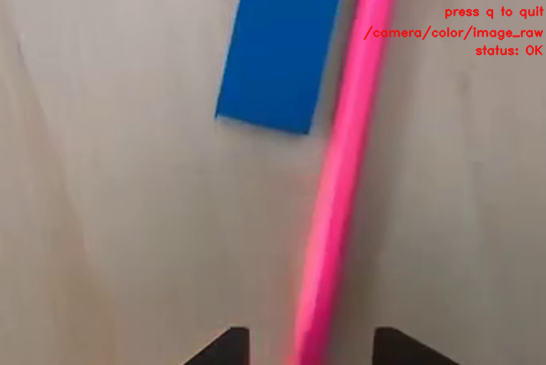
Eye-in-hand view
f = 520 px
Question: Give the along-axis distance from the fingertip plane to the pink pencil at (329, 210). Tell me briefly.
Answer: The pink pencil at (329, 210): 19mm.

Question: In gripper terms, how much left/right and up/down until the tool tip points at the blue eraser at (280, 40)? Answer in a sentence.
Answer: Adjust 8mm to the left and 62mm up.

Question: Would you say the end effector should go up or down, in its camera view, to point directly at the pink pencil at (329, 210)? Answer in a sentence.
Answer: Move up in the image.

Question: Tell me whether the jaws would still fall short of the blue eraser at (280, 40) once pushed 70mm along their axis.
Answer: No.

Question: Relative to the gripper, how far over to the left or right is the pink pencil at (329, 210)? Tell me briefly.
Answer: From here, 3mm to the right.

